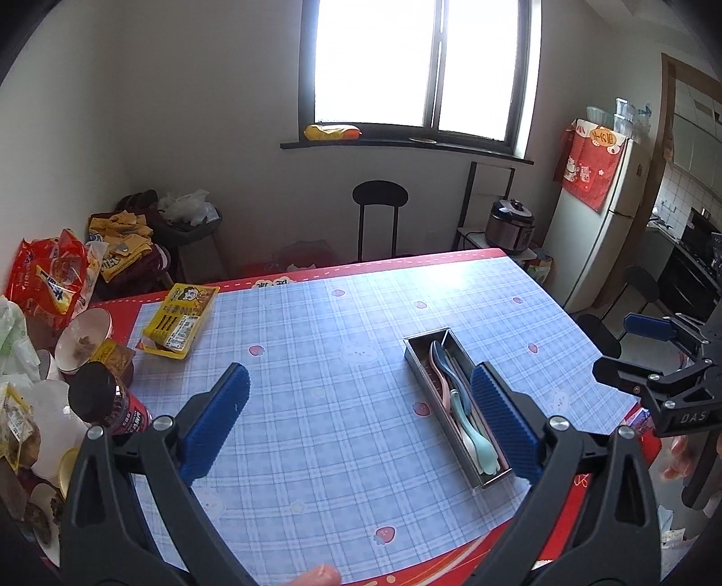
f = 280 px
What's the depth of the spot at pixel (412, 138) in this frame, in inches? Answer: Close to 51.7 in.
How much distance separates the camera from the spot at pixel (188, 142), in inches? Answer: I'd say 35.8 in.
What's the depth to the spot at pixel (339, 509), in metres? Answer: Approximately 0.277 m.
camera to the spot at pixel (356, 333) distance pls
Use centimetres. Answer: The spot at pixel (356, 333) sits about 52.8 cm away.
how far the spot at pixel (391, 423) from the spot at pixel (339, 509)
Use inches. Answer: That's roughly 6.1 in.
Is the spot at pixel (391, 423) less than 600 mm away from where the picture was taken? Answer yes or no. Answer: Yes
